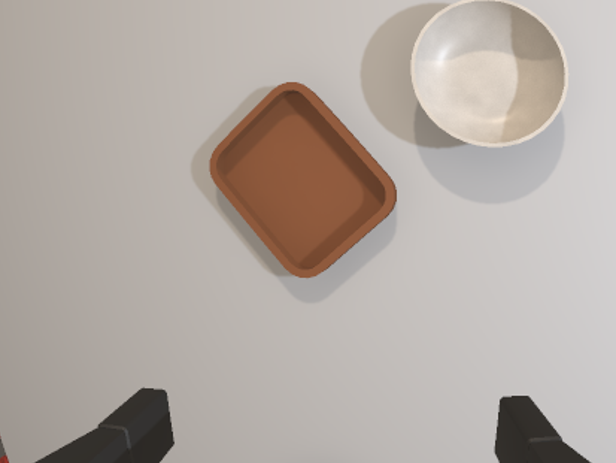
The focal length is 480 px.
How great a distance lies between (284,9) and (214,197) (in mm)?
180

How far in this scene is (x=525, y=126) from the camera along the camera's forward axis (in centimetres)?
33.2

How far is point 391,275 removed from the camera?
0.388 m

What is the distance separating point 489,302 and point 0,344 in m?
0.603

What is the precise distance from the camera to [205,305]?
441 mm

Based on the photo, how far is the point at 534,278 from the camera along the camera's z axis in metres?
0.353

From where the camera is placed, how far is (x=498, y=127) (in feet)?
1.129

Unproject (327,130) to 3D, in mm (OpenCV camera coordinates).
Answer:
(15, -84, 391)

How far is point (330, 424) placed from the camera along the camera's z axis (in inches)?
16.33

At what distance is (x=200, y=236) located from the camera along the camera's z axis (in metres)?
0.436

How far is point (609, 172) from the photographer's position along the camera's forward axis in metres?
0.328

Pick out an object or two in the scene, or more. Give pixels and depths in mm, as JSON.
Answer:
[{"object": "bowl", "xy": [489, 72], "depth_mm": 348}, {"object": "tray", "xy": [302, 179], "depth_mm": 400}]

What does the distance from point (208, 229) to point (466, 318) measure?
0.793ft

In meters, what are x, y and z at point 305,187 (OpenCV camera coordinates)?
(-0.003, -0.037, 0.400)
